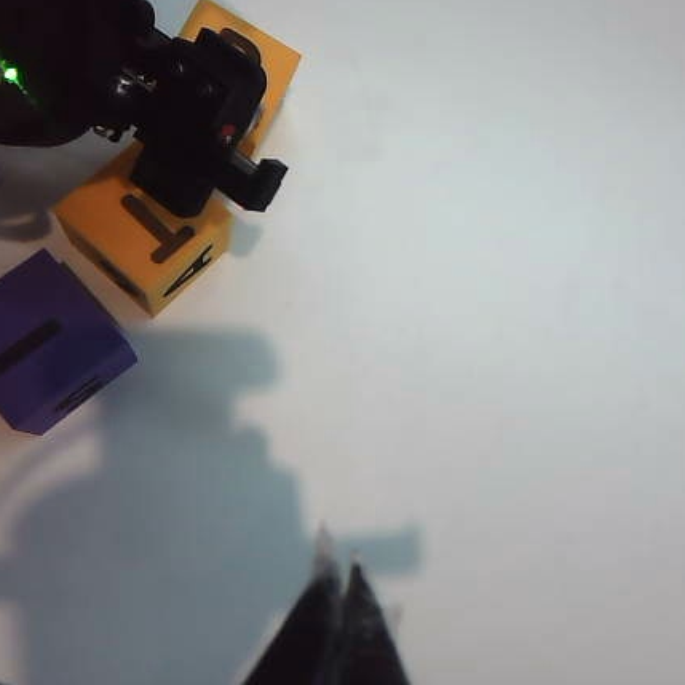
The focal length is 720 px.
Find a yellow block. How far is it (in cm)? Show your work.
Position in the image: (150, 249)
Edge pixels: (98, 172), (199, 274)
Size in pixels = √((199 - 98)² + (274 - 172)²) = 144 px
True size ≈ 6.2 cm
Distance = focal length · true size / size in pixels = 720 · 6.2 / 144 = 31.0 cm
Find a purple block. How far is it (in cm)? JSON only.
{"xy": [34, 340], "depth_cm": 28.2}
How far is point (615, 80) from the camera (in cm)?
45.0
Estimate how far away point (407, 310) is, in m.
0.380
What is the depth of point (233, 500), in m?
0.335
